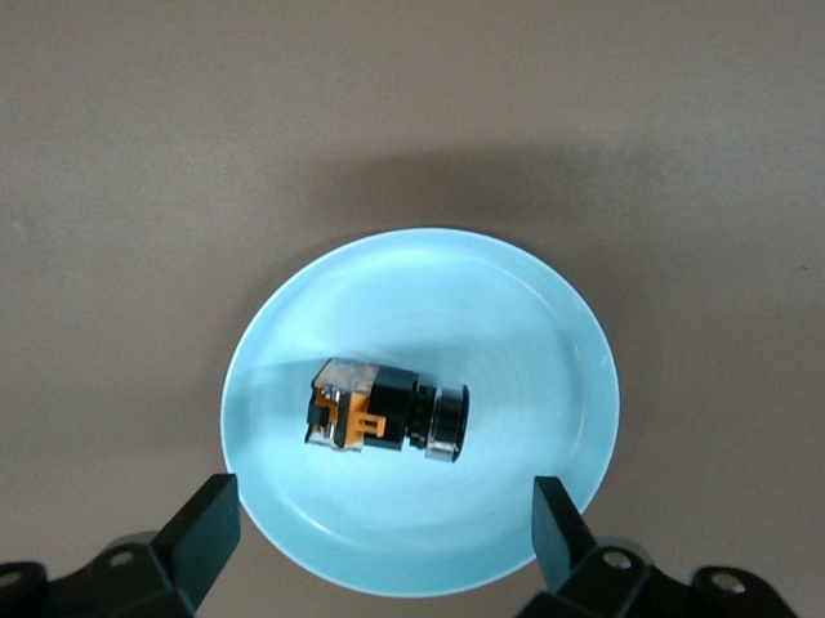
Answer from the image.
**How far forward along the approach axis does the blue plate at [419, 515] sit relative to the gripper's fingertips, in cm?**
9.0

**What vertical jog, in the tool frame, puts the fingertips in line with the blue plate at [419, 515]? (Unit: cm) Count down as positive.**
5.0

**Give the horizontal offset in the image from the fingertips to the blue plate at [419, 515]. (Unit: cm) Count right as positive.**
1.2

